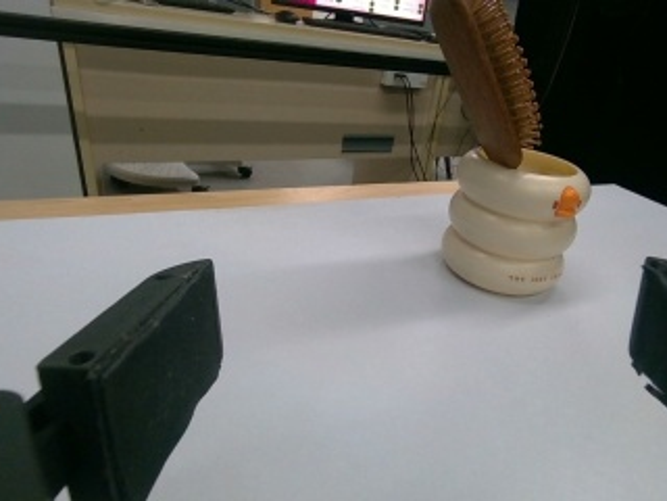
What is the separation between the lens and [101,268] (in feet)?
1.075

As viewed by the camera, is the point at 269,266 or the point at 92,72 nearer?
the point at 269,266

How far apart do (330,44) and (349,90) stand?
0.167 metres

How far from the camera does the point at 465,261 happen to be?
0.349 m

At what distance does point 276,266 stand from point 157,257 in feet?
0.286

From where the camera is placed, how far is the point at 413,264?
0.380 meters

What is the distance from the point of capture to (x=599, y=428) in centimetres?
23.2

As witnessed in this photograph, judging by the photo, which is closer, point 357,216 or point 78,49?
point 357,216

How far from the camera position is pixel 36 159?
4.186 ft

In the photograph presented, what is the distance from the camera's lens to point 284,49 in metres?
1.085

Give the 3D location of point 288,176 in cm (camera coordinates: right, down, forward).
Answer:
(-22.5, -38.0, 234.4)

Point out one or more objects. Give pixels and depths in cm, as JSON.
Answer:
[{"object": "cup", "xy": [511, 236], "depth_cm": 31.9}]

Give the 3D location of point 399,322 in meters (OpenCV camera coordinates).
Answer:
(0.045, 0.049, 0.305)

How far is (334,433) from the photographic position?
21.9cm

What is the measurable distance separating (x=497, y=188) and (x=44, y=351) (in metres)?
0.293

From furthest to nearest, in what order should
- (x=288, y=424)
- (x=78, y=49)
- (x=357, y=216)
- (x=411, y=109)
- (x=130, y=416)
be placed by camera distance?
(x=411, y=109), (x=78, y=49), (x=357, y=216), (x=288, y=424), (x=130, y=416)

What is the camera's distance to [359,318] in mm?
304

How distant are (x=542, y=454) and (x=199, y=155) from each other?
1.419 metres
